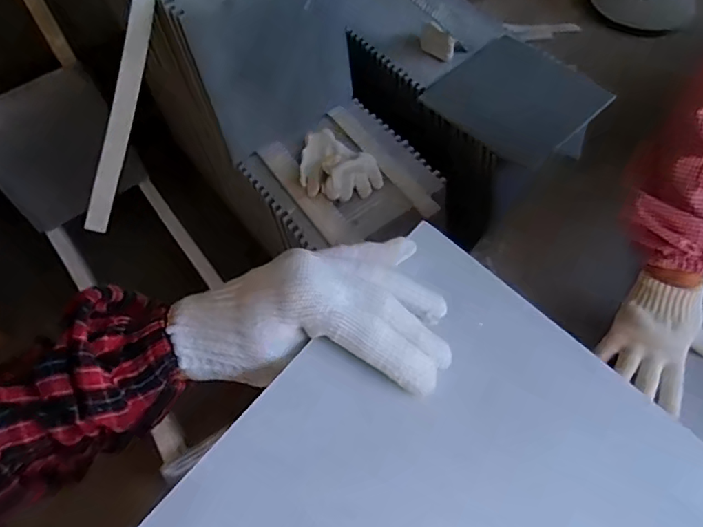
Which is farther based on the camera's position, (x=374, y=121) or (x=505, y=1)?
(x=505, y=1)

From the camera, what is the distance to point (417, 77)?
1.199 meters

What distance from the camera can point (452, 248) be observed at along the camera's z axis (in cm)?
37.1

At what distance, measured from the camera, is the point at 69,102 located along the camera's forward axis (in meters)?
1.257

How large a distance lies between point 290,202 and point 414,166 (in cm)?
25.7

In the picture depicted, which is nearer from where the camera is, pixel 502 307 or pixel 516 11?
pixel 502 307

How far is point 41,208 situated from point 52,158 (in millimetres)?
133

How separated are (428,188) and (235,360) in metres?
0.783

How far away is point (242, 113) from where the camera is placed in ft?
3.261

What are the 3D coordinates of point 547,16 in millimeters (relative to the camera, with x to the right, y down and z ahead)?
(779, -983, 2078)

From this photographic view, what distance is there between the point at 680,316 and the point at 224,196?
1.196 meters

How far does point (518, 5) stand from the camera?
6.849 ft

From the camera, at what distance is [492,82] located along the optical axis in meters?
1.227

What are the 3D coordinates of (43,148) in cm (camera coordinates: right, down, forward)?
(-75.3, -28.0, 127.6)

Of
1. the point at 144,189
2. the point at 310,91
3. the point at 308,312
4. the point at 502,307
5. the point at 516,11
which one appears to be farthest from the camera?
the point at 516,11

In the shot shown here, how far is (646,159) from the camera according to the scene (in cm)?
59.5

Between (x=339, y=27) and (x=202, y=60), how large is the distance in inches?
10.92

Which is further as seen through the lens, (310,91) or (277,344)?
(310,91)

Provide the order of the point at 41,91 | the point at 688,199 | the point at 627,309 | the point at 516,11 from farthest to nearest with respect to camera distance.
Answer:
1. the point at 516,11
2. the point at 41,91
3. the point at 627,309
4. the point at 688,199

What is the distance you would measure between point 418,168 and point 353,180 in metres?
0.135

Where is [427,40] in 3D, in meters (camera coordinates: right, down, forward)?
(0.175, -0.511, 1.196)

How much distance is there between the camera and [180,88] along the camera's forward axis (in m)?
1.250

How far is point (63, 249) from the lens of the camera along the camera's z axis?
4.493ft
